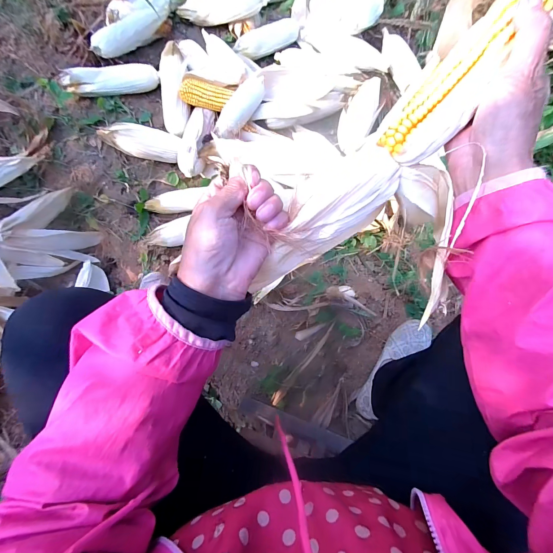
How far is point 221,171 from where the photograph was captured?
0.850 ft

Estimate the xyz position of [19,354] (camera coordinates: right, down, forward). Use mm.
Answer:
(-261, 80, 299)

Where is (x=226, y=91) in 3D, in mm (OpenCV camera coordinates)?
(-122, -447, 712)

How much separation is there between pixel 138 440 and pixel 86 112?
33.66 inches

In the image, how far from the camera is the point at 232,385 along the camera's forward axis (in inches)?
25.67

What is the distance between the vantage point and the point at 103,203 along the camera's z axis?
71.7cm

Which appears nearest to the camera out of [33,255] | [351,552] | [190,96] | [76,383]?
[351,552]

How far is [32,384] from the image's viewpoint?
0.320 metres

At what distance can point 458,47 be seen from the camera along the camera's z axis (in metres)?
0.241

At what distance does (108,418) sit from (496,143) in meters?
0.360

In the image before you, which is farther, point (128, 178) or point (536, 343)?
point (128, 178)

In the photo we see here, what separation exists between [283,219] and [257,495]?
8.88 inches

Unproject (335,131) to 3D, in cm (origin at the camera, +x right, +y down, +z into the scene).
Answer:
(14.8, -36.5, 74.3)

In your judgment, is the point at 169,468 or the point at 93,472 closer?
the point at 93,472

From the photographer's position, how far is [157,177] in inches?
29.04

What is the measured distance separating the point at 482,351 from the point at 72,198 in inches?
33.57

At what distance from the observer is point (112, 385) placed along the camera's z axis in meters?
0.218

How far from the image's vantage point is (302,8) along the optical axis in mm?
796

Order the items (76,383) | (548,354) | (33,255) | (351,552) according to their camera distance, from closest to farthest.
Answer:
(351,552), (548,354), (76,383), (33,255)

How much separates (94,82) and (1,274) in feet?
1.621

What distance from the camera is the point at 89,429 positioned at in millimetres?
214

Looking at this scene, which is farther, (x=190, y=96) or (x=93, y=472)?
(x=190, y=96)

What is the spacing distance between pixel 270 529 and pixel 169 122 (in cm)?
80.3
